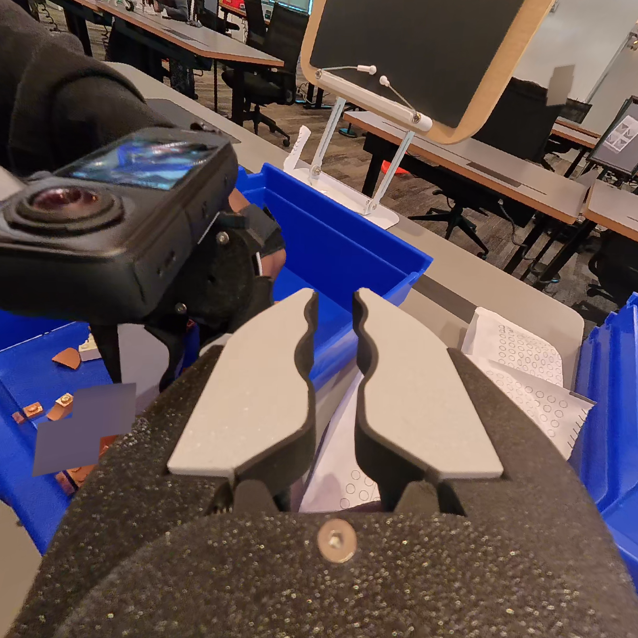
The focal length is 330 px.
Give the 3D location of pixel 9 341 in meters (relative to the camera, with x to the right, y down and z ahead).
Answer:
(-0.226, 0.016, 0.252)

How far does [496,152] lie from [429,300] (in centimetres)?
190.4

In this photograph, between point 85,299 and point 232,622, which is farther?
point 85,299

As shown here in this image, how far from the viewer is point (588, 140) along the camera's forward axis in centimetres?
279.1

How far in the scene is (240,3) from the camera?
4536mm

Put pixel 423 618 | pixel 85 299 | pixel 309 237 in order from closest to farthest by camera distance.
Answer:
pixel 423 618, pixel 85 299, pixel 309 237

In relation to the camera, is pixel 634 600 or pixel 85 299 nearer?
pixel 634 600

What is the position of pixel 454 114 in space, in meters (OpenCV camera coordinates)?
(0.178, -0.267, 0.411)

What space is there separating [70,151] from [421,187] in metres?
3.551

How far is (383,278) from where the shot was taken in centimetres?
31.7

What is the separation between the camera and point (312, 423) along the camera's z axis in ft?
0.239

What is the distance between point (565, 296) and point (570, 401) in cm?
253.6

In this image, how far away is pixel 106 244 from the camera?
3.23 inches

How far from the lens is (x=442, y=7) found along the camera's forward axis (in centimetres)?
39.5

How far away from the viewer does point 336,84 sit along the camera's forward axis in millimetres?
489

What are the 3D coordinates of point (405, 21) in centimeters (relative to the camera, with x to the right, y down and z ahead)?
(11.7, -39.7, 42.4)

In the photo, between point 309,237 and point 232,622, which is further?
point 309,237

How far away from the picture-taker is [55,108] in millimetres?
188

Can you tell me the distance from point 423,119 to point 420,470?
1.584ft

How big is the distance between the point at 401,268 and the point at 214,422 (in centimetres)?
25.9

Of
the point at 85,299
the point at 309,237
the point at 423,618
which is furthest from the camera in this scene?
the point at 309,237

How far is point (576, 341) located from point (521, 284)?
0.397 ft

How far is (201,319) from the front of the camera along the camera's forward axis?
0.565ft
